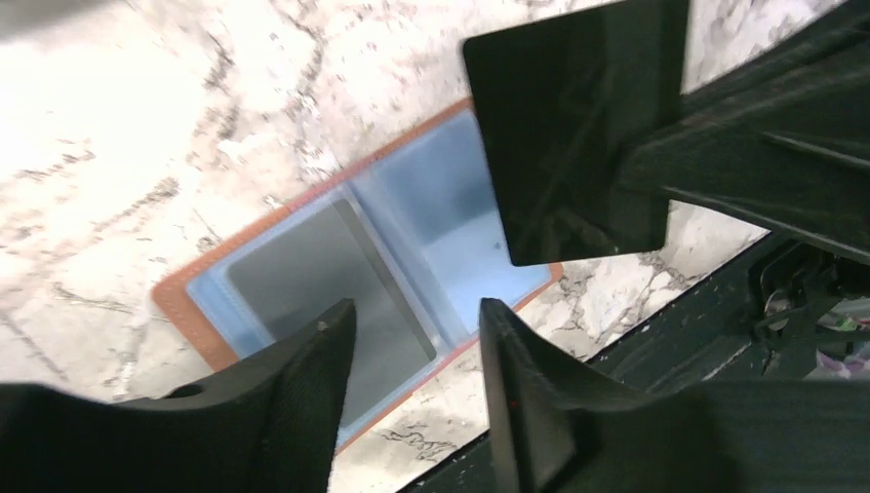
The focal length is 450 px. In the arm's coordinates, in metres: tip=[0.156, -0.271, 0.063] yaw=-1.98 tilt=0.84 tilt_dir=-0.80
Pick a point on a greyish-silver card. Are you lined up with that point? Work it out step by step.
Greyish-silver card: at (319, 278)
Spot straight below the gripper: (376, 282)
Error right in the image ≈ -0.024 m
Error up in the image ≈ 0.004 m
Image right, in the arm's axes = (cos(yaw), sin(yaw)) = (cos(-1.98), sin(-1.98)) = (-0.398, -0.917)
Image up, in the arm's axes = (-sin(yaw), cos(yaw)) = (0.917, -0.398)
Move = error right · image right + error up · image up = -0.024 · (-0.398, -0.917) + 0.004 · (0.917, -0.398) = (0.013, 0.020) m
Target = tip + move = (0.156, -0.271) + (0.013, 0.020) = (0.169, -0.251) m
Distance to move = √(0.013² + 0.020²) = 0.024 m
Lined up (within 0.02 m)? 0.024 ≥ 0.02, so no
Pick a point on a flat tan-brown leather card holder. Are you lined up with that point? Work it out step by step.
Flat tan-brown leather card holder: at (410, 248)
Spot straight below the gripper: (376, 282)
Error right in the image ≈ 0.016 m
Error up in the image ≈ 0.015 m
Image right, in the arm's axes = (cos(yaw), sin(yaw)) = (cos(-1.98), sin(-1.98)) = (-0.398, -0.917)
Image up, in the arm's axes = (-sin(yaw), cos(yaw)) = (0.917, -0.398)
Move = error right · image right + error up · image up = 0.016 · (-0.398, -0.917) + 0.015 · (0.917, -0.398) = (0.007, -0.021) m
Target = tip + move = (0.156, -0.271) + (0.007, -0.021) = (0.163, -0.292) m
Distance to move = √(0.007² + (-0.021)²) = 0.022 m
Lined up (within 0.02 m)? 0.022 ≥ 0.02, so no
